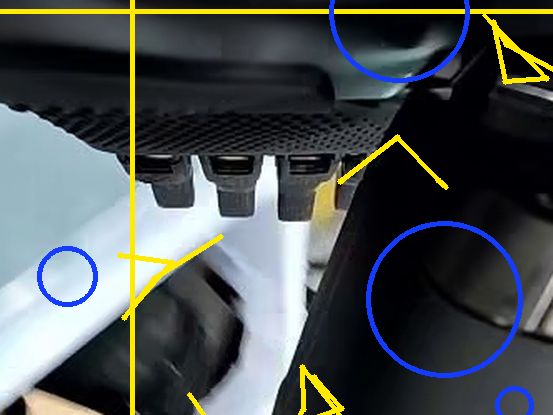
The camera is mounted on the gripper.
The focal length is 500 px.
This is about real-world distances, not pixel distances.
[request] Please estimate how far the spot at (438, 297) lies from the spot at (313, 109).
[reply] about 0.028 m
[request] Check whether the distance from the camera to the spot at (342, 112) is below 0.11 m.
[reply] yes
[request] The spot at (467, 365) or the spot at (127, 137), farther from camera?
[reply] the spot at (127, 137)
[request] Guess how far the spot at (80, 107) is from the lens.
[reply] about 0.066 m
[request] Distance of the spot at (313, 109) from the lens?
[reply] about 0.065 m
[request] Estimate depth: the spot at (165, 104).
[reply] about 0.062 m
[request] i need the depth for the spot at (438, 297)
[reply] about 0.053 m
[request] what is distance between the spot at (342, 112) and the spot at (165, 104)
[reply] about 0.023 m
